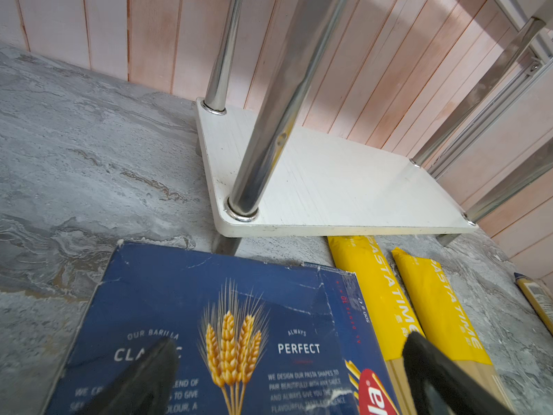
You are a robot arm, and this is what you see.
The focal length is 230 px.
Operator: So how far away from us is the Barilla box at (186,305) in this picture in inches? Answer in a sentence.
Robot: It's roughly 5.1 in from the lens.
Operator: Of the point at (109,165) and the point at (347,165), which lies nearer to the camera? Answer in a sentence.
Robot: The point at (109,165) is the nearer one.
Operator: The point at (116,295) nearer to the lens than the point at (160,209)? (Y/N)
Robot: Y
Operator: From where this photo was taken, how far away is the point at (65,248) in inches? Tell me briefly.
Robot: 7.5 in.
